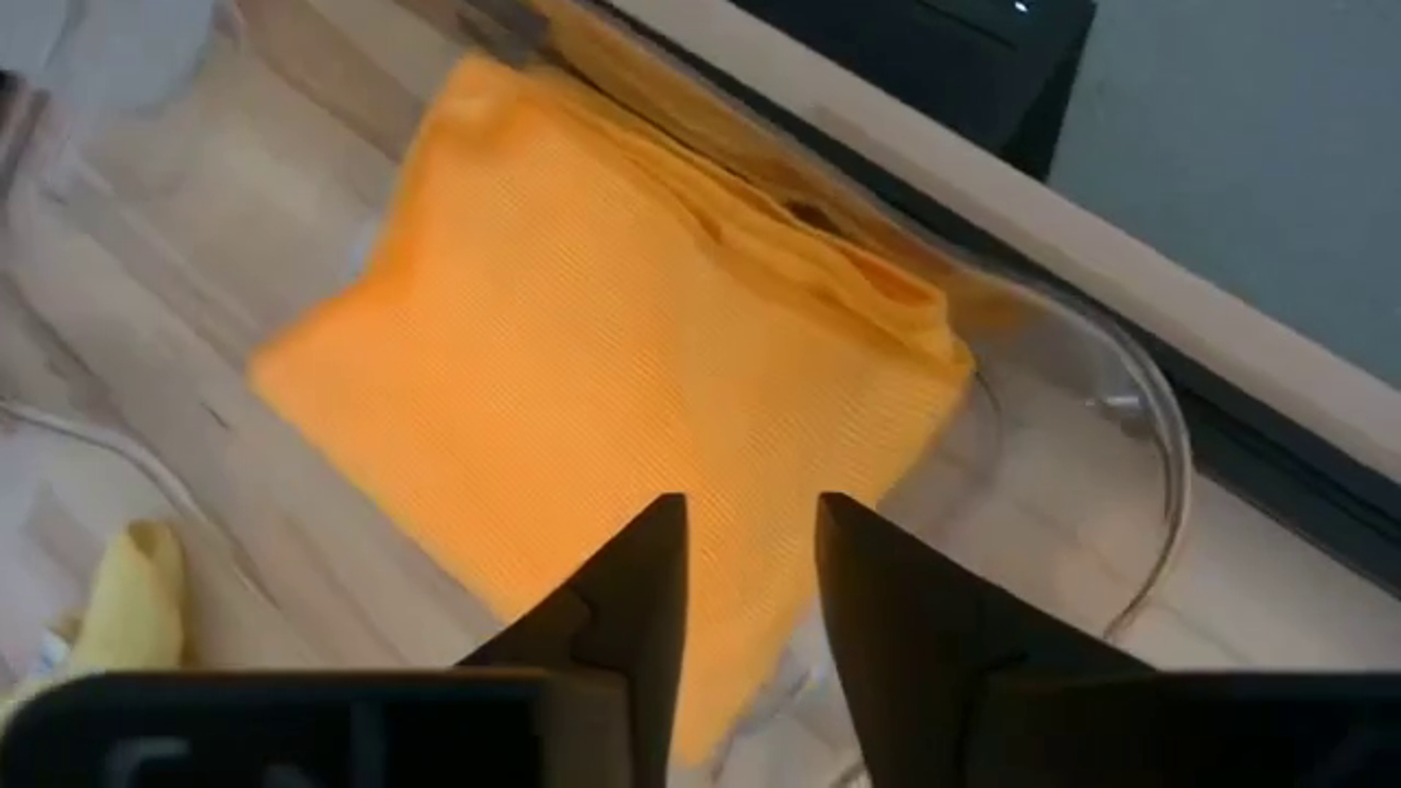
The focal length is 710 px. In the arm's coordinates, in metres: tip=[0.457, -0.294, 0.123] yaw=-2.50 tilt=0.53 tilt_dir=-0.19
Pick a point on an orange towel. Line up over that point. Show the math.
Orange towel: at (605, 340)
Spot straight below the gripper: (854, 470)
Gap right in the picture ≈ -0.079 m
Gap up in the picture ≈ 0.039 m
Picture right, in the arm's axes = (cos(yaw), sin(yaw)) = (cos(-2.50), sin(-2.50)) = (-0.801, -0.598)
Picture up, in the arm's axes = (-sin(yaw), cos(yaw)) = (0.598, -0.801)
Move = gap right · picture right + gap up · picture up = -0.079 · (-0.801, -0.598) + 0.039 · (0.598, -0.801) = (0.087, 0.016) m
Target = tip + move = (0.457, -0.294) + (0.087, 0.016) = (0.544, -0.278) m
Distance to move = √(0.087² + 0.016²) = 0.088 m
Lined up already (within 0.02 m)? 0.088 ≥ 0.02, so no
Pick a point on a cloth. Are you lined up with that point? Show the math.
Cloth: at (123, 635)
Spot straight below the gripper: (854, 470)
Gap right in the picture ≈ -0.295 m
Gap up in the picture ≈ -0.077 m
Picture right, in the arm's axes = (cos(yaw), sin(yaw)) = (cos(-2.50), sin(-2.50)) = (-0.801, -0.598)
Picture up, in the arm's axes = (-sin(yaw), cos(yaw)) = (0.598, -0.801)
Move = gap right · picture right + gap up · picture up = -0.295 · (-0.801, -0.598) + (-0.077) · (0.598, -0.801) = (0.190, 0.238) m
Target = tip + move = (0.457, -0.294) + (0.190, 0.238) = (0.647, -0.056) m
Distance to move = √(0.190² + 0.238²) = 0.305 m
Lined up (within 0.02 m)? 0.305 ≥ 0.02, so no
